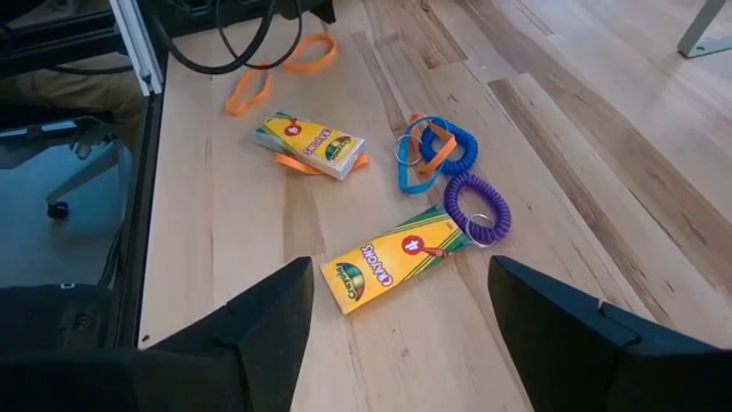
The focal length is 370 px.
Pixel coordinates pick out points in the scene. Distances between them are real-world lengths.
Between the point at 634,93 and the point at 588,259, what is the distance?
18.3cm

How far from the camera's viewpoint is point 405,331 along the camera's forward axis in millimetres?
229

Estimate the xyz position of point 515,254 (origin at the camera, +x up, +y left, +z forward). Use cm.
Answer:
(-3.4, -9.6, 25.1)

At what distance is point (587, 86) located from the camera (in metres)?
0.338

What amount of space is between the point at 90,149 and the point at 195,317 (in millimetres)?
1011

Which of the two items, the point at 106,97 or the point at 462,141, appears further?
the point at 106,97

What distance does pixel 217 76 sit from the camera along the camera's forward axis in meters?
0.401

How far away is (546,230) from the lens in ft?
0.850

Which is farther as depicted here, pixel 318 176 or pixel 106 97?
pixel 106 97

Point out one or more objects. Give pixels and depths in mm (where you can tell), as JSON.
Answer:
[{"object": "yellow crayon box", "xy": [394, 260], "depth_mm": 244}, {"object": "purple coil", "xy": [477, 210], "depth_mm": 273}, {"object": "blue coil", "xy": [440, 147]}]

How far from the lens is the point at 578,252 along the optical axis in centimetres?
24.7

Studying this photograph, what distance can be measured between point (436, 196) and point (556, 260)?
94mm

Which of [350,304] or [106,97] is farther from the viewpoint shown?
[106,97]

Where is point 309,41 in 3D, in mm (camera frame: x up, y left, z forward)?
(187, 74, 422)

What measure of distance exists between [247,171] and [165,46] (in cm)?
24.5

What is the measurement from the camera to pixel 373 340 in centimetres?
22.8

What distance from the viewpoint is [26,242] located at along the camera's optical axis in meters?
1.314

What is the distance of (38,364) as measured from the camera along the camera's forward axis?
0.034 metres
